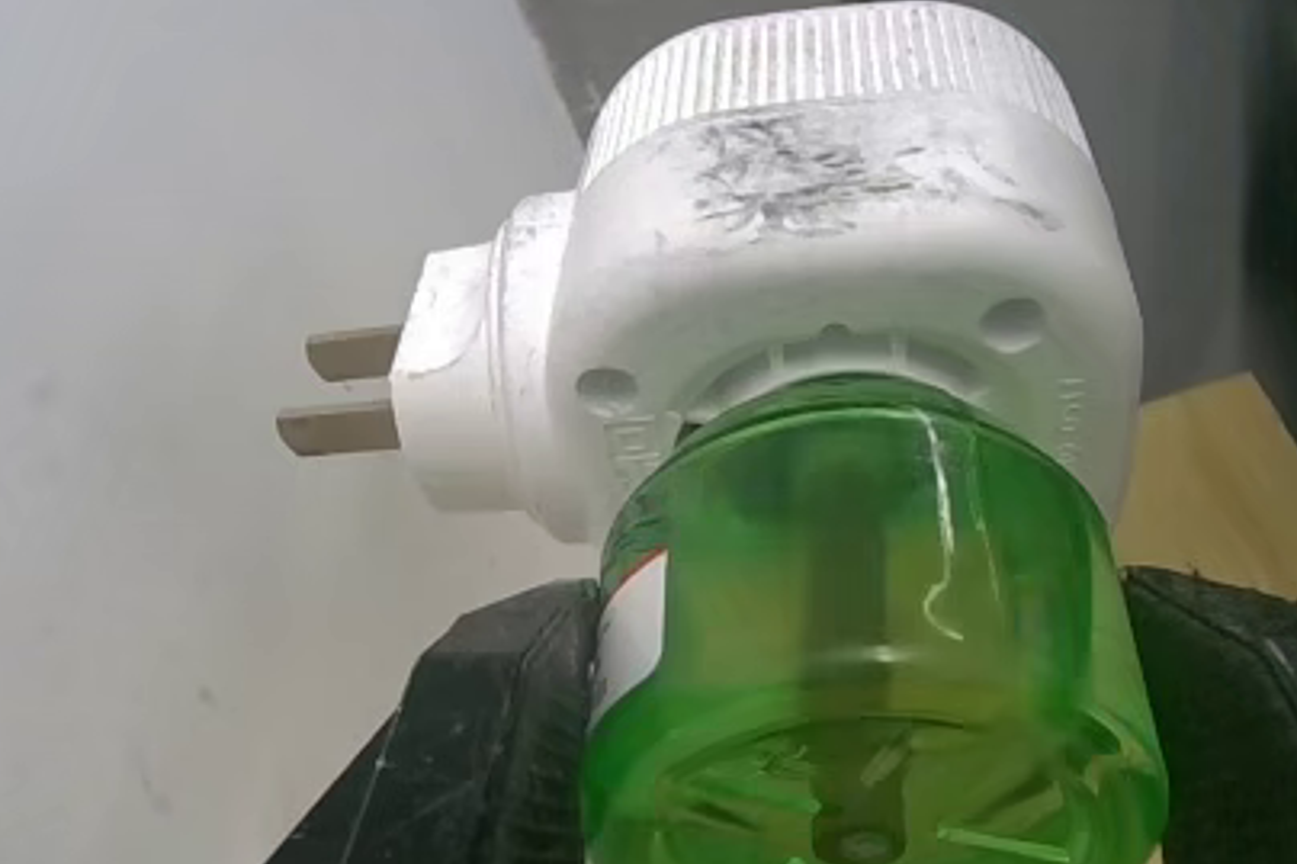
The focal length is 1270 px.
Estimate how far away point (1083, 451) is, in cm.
10.4
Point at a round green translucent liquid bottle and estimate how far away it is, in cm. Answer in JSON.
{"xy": [874, 746], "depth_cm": 8.0}
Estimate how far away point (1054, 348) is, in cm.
9.7
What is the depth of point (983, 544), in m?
0.082
